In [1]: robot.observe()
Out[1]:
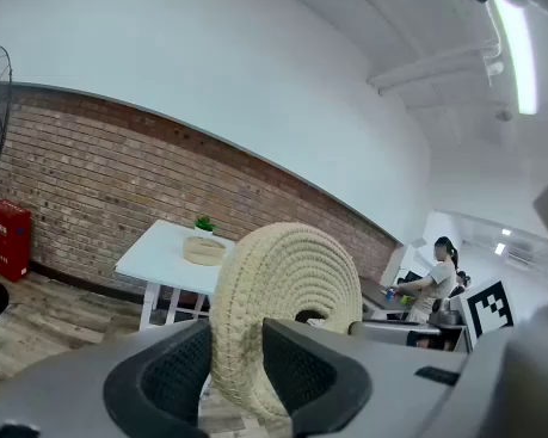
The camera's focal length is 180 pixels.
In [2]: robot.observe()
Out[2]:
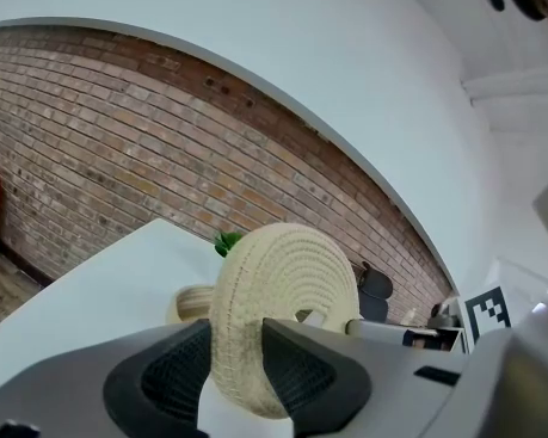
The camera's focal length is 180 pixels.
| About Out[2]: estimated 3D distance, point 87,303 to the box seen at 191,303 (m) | 0.19 |
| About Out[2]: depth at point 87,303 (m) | 0.18 |
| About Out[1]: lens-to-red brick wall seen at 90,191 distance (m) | 0.85 |
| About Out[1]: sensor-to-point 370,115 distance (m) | 1.71 |
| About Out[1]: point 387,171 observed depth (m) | 1.97 |
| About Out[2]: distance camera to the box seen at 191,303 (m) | 0.29 |
